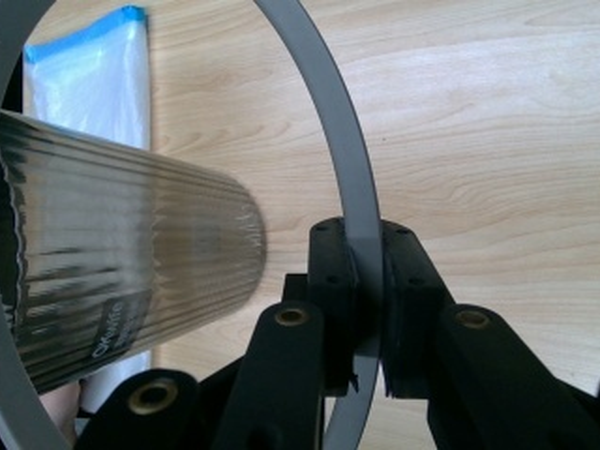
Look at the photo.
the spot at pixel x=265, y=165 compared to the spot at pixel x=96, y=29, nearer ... The spot at pixel x=265, y=165
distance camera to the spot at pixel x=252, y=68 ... 442 millimeters
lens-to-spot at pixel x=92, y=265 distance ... 279 millimeters
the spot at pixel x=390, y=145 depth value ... 371 millimeters
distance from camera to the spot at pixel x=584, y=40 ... 300 millimeters
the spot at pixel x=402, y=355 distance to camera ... 79 millimeters
